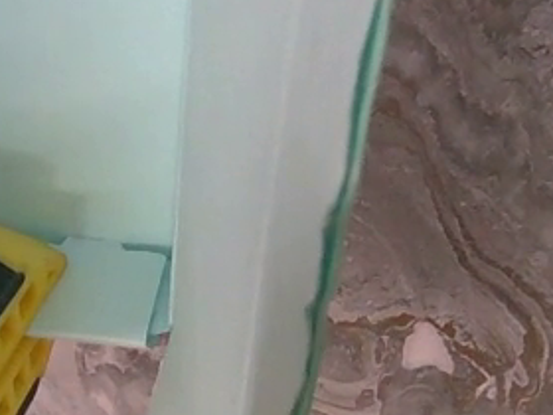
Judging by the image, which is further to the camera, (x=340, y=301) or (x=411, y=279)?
(x=340, y=301)

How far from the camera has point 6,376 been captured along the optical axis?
8.73 inches

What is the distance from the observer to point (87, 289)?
0.241 metres

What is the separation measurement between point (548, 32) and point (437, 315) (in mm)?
104

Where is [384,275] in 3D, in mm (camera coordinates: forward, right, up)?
(289, 41, -26)

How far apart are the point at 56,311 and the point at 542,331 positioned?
15.2cm

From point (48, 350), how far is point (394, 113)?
149mm

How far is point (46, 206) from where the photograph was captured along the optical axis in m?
0.251

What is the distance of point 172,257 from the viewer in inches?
9.75

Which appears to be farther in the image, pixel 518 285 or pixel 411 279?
pixel 411 279

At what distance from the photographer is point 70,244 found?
0.833 ft

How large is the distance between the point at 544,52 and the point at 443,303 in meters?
0.092

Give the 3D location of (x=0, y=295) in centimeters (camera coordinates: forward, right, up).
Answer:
(21.1, -7.4, -2.4)

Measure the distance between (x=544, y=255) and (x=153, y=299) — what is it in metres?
0.126

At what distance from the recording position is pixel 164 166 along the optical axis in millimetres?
241

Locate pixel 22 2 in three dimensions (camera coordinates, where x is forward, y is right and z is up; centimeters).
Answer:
(21.9, -7.0, 5.7)

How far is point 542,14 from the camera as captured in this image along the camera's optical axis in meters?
0.252

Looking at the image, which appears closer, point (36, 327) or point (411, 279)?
point (36, 327)

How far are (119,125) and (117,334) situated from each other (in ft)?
0.205

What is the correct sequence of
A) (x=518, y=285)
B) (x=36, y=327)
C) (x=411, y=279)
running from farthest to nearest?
1. (x=411, y=279)
2. (x=518, y=285)
3. (x=36, y=327)

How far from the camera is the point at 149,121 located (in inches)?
9.18

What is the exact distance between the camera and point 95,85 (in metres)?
0.229

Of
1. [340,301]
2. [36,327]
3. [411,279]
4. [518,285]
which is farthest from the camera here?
[340,301]
